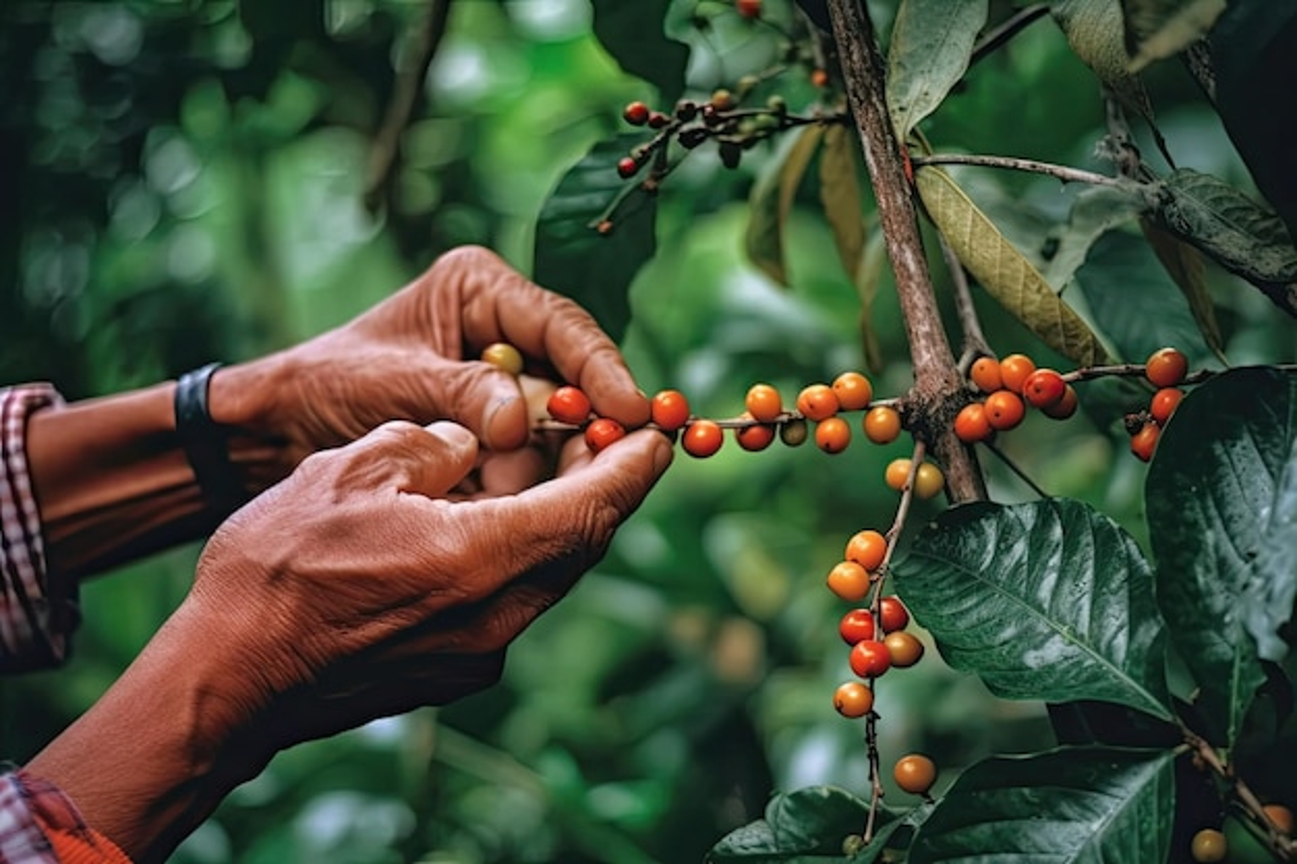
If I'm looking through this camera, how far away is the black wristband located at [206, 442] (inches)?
35.7in
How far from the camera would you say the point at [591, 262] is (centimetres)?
80.8cm
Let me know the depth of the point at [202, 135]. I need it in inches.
46.9in
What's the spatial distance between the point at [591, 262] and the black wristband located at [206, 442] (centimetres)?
21.4cm
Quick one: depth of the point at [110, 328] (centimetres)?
116.5cm
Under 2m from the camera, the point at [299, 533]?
Yep
